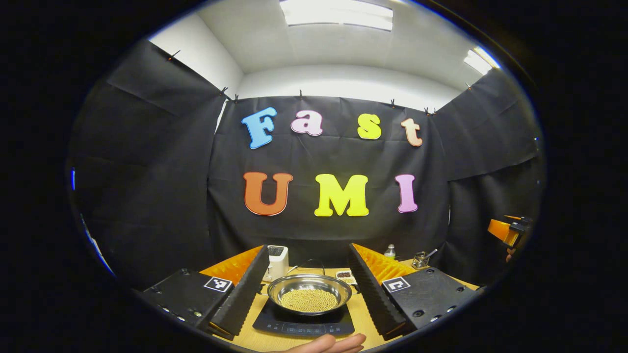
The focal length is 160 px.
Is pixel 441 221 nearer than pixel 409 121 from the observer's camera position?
Yes

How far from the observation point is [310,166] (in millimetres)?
1012

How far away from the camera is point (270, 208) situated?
0.929 m

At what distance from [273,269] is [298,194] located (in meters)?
0.538

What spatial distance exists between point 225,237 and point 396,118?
1672mm

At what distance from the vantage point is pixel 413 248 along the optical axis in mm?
854

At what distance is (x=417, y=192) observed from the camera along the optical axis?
96.7 cm

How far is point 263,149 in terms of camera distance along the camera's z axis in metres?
1.019

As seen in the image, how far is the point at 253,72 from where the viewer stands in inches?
76.96

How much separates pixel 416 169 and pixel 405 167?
3.85 inches

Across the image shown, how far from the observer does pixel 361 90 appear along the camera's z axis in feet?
5.433

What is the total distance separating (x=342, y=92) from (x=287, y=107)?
38.56 inches

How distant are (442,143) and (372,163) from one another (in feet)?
2.654

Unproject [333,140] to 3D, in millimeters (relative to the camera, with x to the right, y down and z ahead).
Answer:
(151, -310, 1060)

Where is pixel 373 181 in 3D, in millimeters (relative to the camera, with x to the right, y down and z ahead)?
(412, 18, 998)

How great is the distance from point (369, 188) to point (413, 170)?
1.357ft

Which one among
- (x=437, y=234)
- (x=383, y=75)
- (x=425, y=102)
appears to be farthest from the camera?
(x=383, y=75)

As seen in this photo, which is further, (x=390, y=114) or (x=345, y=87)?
(x=345, y=87)

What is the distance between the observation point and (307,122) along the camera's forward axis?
1081mm

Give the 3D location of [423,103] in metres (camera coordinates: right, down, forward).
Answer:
(1.564, -1.208, 1.533)

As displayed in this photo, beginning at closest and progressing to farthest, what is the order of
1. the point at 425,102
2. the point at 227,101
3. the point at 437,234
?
the point at 437,234, the point at 227,101, the point at 425,102

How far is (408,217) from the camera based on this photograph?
92.1 centimetres

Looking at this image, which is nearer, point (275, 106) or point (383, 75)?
point (275, 106)
